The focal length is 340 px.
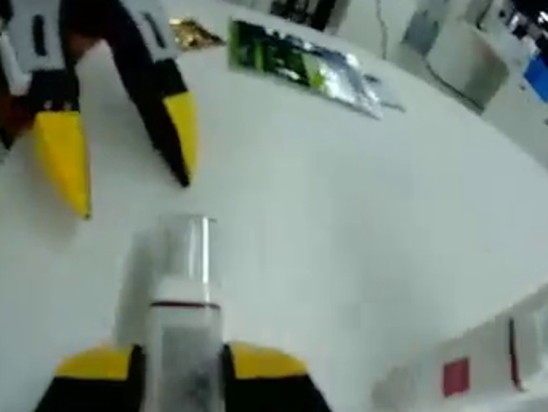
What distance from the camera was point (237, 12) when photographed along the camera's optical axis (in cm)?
37.6

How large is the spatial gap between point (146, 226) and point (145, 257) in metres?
0.017

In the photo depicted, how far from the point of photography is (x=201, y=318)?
11.3cm

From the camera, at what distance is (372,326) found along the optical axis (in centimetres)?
18.3

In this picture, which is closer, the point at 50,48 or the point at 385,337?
the point at 50,48

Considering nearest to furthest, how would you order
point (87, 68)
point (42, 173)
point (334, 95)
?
point (42, 173) < point (87, 68) < point (334, 95)

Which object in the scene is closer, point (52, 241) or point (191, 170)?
point (52, 241)

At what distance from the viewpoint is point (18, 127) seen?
15.4 centimetres

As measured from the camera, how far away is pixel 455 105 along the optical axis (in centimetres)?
49.7

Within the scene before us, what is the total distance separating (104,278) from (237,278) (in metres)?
0.065

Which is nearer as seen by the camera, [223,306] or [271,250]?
[223,306]

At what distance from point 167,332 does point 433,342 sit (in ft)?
0.580

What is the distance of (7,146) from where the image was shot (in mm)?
150

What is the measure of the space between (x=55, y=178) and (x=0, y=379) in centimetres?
9.5

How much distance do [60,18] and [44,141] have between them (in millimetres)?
67

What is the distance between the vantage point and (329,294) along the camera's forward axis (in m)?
0.183

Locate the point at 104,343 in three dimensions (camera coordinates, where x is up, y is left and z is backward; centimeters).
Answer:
(-6.1, 6.9, -12.2)

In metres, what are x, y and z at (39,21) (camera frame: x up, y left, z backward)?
(0.090, 0.105, -0.113)

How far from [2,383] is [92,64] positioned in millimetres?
233

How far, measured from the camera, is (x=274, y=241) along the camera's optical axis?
0.621ft

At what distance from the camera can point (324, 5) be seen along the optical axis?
2.155 ft

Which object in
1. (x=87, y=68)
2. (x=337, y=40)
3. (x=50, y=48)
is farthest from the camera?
(x=337, y=40)

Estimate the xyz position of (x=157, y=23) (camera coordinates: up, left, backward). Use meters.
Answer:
(0.105, 0.061, -0.163)
